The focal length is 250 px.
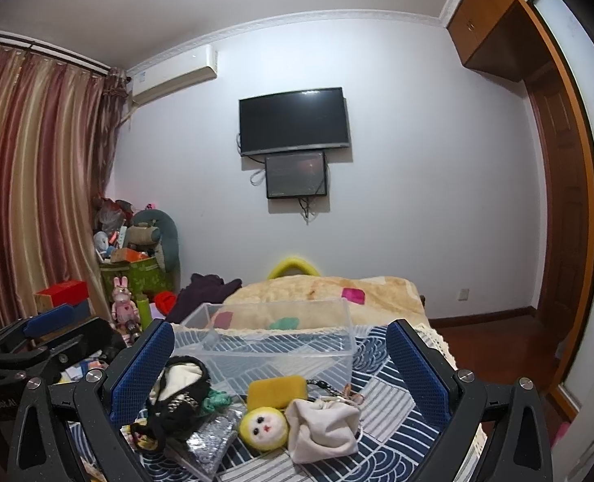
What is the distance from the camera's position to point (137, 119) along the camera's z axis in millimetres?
1754

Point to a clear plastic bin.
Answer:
(270, 341)

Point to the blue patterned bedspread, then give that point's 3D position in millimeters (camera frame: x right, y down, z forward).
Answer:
(384,394), at (107, 178, 244)

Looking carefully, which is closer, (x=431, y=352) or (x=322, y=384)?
(x=431, y=352)

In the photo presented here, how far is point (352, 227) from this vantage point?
5.313 ft

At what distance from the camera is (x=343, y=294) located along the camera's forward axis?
0.849m

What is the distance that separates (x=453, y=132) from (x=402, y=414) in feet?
6.067

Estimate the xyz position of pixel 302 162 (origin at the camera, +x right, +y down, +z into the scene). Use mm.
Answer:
(41, -494, 1538)

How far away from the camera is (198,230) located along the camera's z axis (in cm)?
177.8

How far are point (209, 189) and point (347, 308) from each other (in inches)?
63.53

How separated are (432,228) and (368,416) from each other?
1.587m

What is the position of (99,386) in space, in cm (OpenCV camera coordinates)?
(-6.0, 4.5, 5.0)

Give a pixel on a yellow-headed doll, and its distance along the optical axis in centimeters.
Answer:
(264,425), 18.8 centimeters

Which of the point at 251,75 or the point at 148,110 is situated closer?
the point at 251,75

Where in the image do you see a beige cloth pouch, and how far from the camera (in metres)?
(323, 428), 0.162 metres

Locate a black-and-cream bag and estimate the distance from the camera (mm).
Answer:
[177, 394], 190 mm

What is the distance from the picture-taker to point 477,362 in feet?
3.692

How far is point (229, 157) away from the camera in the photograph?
1.680 metres

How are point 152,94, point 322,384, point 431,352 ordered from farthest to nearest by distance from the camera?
1. point 152,94
2. point 322,384
3. point 431,352

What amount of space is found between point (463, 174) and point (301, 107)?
1210 mm

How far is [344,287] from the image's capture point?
0.893 metres

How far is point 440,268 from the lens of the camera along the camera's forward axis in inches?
61.34

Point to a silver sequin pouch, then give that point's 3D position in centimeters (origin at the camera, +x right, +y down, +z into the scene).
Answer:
(205, 440), at (-8.2, 18.6, 16.8)
